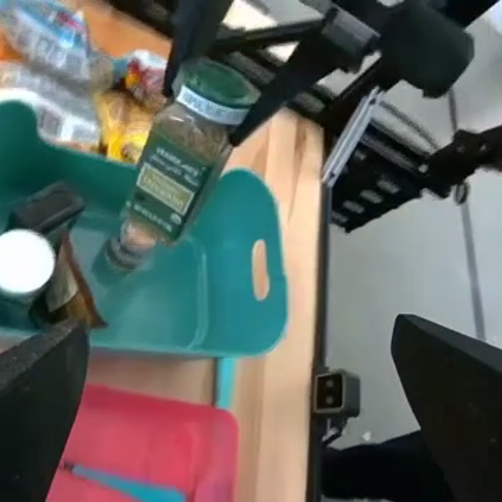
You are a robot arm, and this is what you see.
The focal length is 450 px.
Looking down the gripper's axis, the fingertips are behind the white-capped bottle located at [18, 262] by 193mm.
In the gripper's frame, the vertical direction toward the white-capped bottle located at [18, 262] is down.
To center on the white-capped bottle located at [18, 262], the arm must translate left.
